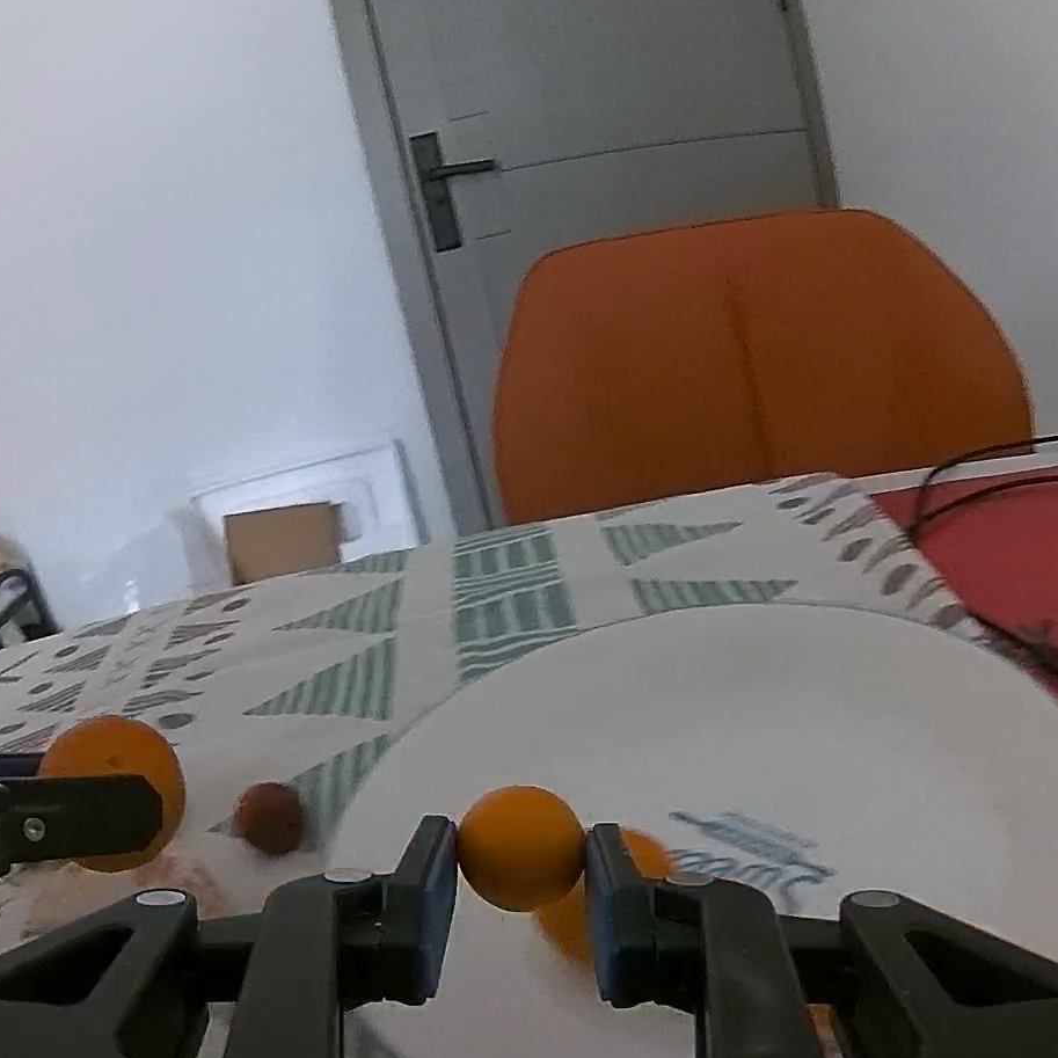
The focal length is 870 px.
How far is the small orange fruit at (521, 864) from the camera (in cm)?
13.2
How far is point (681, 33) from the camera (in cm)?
133.6
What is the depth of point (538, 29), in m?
1.333
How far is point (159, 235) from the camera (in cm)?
148.7
